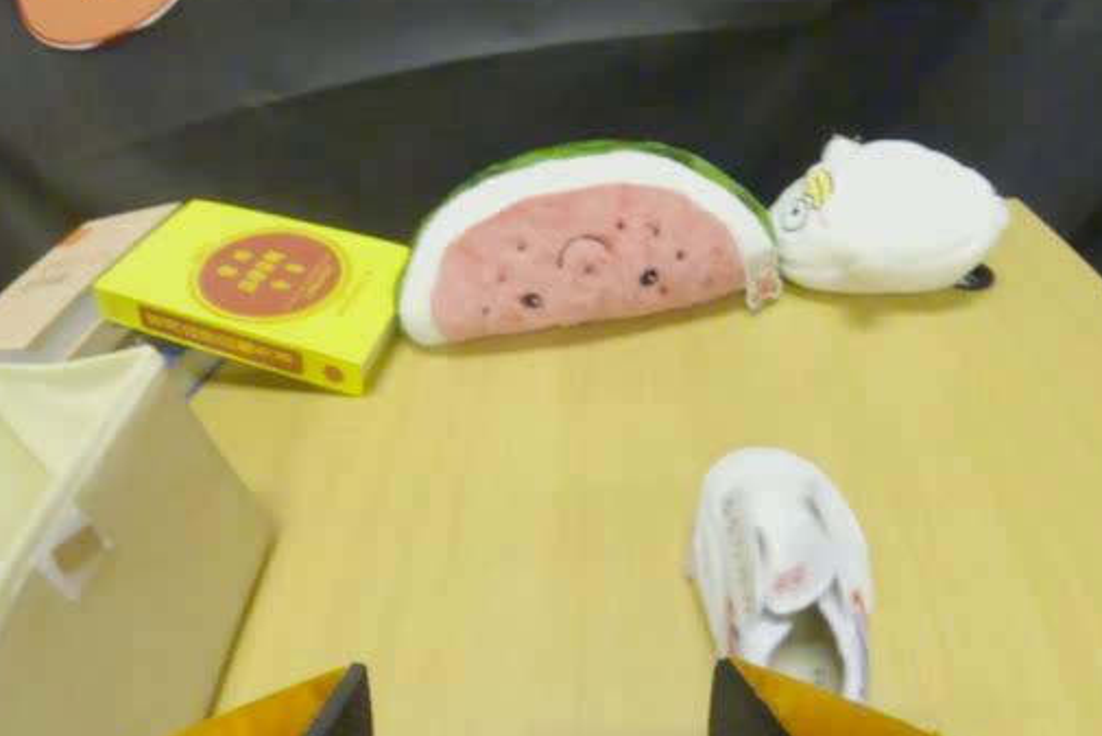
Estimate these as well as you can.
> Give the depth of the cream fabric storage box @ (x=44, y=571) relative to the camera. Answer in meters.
0.239 m
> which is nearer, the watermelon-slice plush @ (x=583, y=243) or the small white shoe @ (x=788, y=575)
the small white shoe
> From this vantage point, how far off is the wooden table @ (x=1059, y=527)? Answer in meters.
0.331 m
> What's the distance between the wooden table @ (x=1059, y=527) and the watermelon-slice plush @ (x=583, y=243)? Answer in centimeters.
39.7 cm
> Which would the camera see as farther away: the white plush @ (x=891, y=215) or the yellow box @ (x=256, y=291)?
the yellow box
